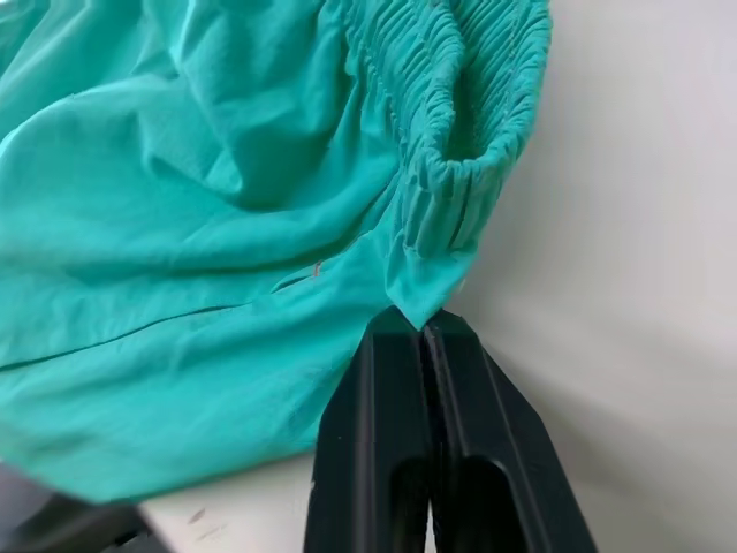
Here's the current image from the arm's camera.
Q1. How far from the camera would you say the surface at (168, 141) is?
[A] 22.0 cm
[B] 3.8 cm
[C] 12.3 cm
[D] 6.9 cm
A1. [C] 12.3 cm

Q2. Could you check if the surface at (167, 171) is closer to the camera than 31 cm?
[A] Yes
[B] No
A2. [A] Yes

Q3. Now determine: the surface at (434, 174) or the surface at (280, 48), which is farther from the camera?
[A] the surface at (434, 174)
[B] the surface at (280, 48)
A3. [B] the surface at (280, 48)

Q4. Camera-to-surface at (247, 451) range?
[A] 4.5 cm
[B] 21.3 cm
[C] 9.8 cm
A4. [C] 9.8 cm

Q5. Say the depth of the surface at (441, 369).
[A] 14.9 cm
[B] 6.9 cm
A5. [B] 6.9 cm

